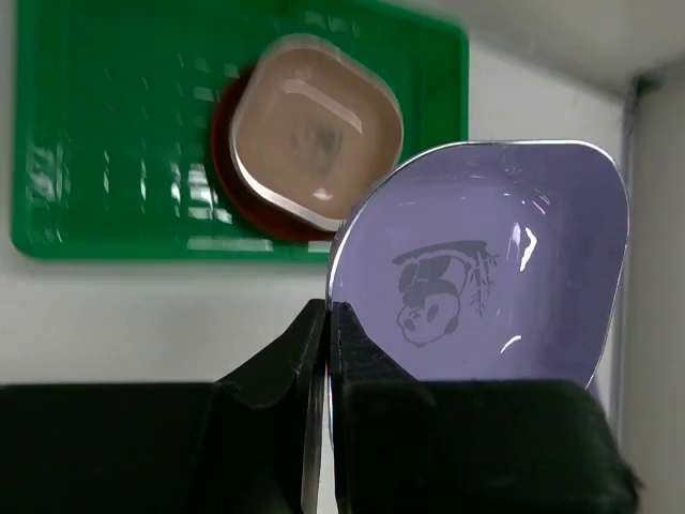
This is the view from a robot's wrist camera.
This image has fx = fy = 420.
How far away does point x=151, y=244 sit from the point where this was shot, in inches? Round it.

11 in.

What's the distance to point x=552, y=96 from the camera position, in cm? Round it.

The depth is 55 cm.

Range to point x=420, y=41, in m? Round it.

0.43 m, roughly.

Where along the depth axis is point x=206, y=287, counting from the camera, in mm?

Its depth is about 364 mm.

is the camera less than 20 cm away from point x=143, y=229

no

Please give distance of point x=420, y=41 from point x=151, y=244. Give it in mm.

Roughly 334 mm in a straight line.

